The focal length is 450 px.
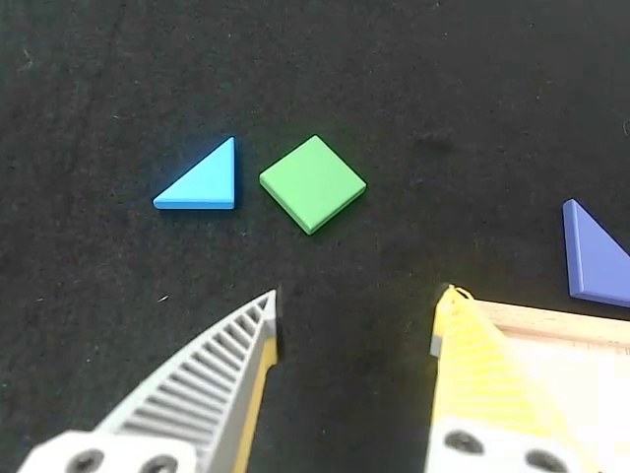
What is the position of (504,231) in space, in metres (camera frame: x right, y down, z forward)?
(0.093, 0.000, 0.210)

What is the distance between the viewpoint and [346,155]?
0.22 m

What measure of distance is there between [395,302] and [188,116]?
130 mm

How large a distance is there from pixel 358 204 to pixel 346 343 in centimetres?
6.3

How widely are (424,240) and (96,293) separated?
0.465 ft

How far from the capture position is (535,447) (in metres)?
0.07

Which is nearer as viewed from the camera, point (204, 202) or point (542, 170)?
point (204, 202)

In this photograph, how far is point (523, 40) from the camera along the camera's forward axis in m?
0.26

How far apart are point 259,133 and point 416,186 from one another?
80 mm

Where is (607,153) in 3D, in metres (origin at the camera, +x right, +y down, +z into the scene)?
(0.156, -0.040, 0.232)

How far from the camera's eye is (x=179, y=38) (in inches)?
9.13

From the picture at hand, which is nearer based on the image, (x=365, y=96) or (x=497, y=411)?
(x=497, y=411)

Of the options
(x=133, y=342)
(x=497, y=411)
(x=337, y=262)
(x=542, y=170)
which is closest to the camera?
(x=497, y=411)

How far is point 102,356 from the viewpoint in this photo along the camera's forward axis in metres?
0.17

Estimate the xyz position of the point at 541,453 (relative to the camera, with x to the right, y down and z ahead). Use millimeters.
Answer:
(38, 36, 72)

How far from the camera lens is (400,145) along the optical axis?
0.726ft

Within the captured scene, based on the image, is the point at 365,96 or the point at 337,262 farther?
the point at 365,96

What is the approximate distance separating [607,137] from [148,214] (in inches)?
9.23

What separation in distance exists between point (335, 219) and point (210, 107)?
0.271 feet

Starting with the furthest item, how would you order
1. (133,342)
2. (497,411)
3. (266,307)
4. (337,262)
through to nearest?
(337,262) → (133,342) → (266,307) → (497,411)

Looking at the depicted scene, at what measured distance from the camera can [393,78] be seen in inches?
9.29

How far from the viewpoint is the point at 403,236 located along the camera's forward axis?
204mm

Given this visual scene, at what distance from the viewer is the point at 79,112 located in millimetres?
210
